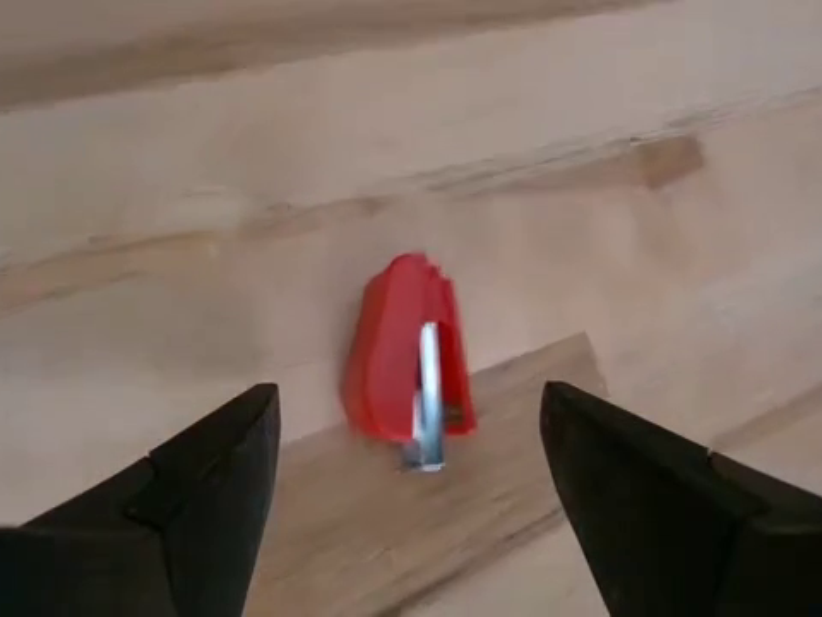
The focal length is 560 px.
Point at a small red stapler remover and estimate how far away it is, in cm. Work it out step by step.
Position in the image: (405, 364)
Edge pixels: (386, 269), (418, 470)
Size in the image = sqrt((418 - 386)^2 + (470 - 269)^2) = 204 px
Real size ≈ 4.4 cm
Depth = focal length * real size / size in the image = 560 * 4.4 / 204 = 12.1 cm
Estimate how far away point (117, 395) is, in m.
0.118
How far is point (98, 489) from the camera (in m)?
0.067
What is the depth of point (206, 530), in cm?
7.0
